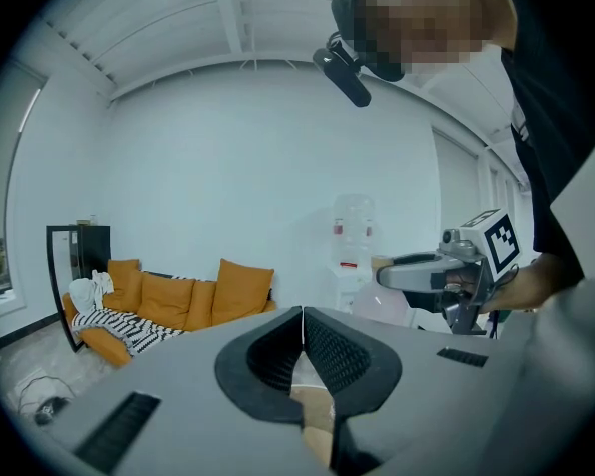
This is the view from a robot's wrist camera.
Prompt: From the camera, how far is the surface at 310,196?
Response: 119.3 centimetres

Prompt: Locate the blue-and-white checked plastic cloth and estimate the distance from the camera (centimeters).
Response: I can't find the blue-and-white checked plastic cloth in this picture.

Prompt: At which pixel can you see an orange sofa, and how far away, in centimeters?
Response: 196,297, 96.8 centimetres

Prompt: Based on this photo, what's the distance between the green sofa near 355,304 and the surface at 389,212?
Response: I can't tell, because I don't see any green sofa.

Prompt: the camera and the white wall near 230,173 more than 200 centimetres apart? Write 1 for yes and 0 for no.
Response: 0

